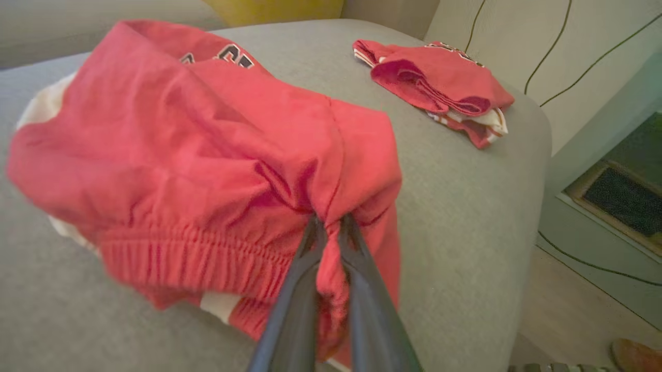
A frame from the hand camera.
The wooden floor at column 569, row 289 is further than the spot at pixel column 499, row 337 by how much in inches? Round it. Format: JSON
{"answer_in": 19}
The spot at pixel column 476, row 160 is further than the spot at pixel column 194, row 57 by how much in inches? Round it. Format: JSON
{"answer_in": 3}
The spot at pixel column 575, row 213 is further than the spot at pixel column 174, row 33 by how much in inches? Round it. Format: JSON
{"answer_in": 17}
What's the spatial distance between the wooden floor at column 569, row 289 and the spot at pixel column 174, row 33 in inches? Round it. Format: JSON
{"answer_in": 38}
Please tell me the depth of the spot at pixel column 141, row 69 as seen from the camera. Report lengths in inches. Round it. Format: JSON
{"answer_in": 5}
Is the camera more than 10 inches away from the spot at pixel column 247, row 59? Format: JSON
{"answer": false}
